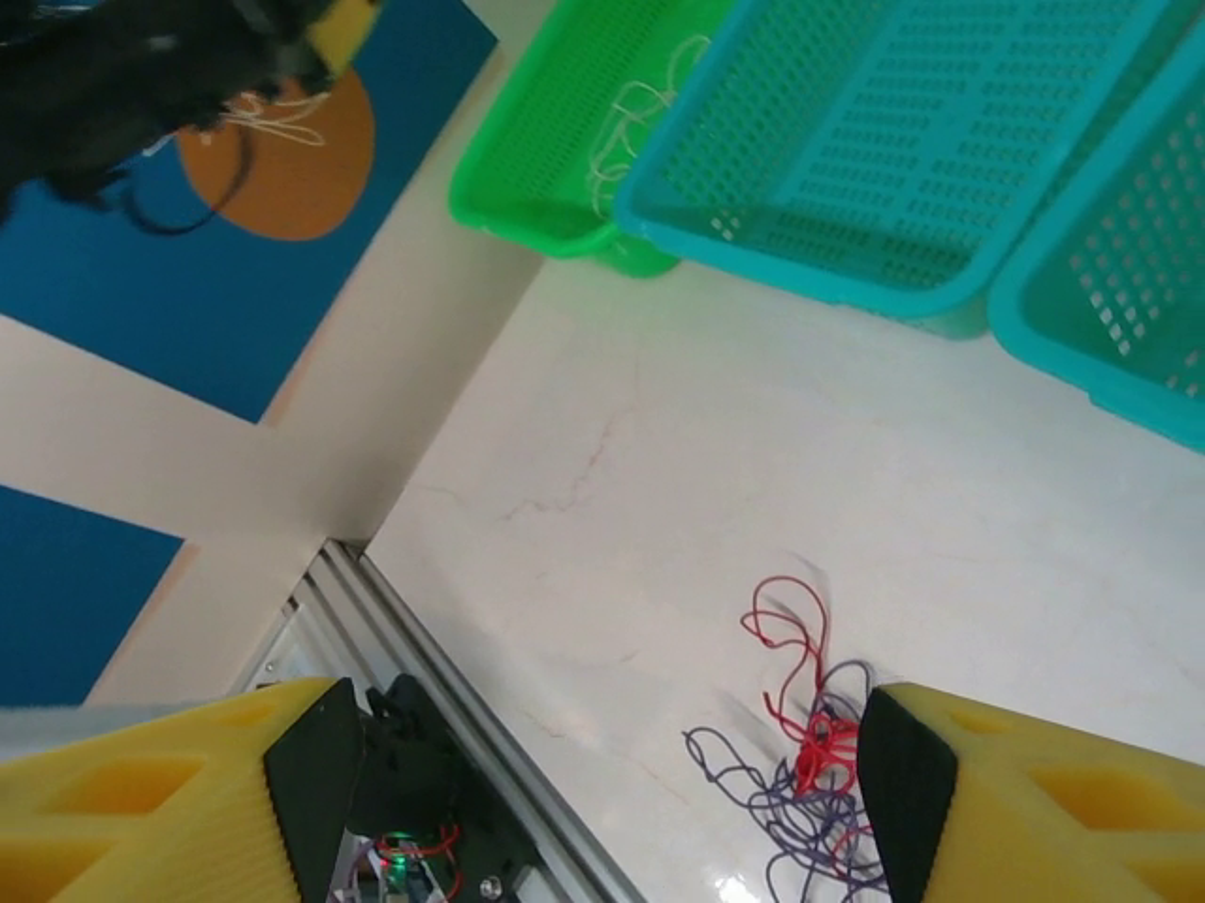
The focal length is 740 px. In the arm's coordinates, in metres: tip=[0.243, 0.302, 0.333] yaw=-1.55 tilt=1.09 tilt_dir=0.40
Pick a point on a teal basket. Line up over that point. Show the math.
Teal basket: at (1098, 301)
Where the gripper would land: (1037, 814)
Error right in the image ≈ 0.085 m
Error up in the image ≈ 0.204 m
Image right, in the arm's axes = (cos(yaw), sin(yaw)) = (cos(-1.55), sin(-1.55)) = (0.021, -1.000)
Image up, in the arm's axes = (-sin(yaw), cos(yaw)) = (1.000, 0.021)
Move = error right × image right + error up × image up = 0.085 × (0.021, -1.000) + 0.204 × (1.000, 0.021) = (0.206, -0.081) m
Target = tip + move = (0.243, 0.302) + (0.206, -0.081) = (0.449, 0.221) m
Length of the move = √(0.206² + (-0.081)²) = 0.221 m
Lined up to begin with (within 0.02 m)? 0.221 ≥ 0.02, so no
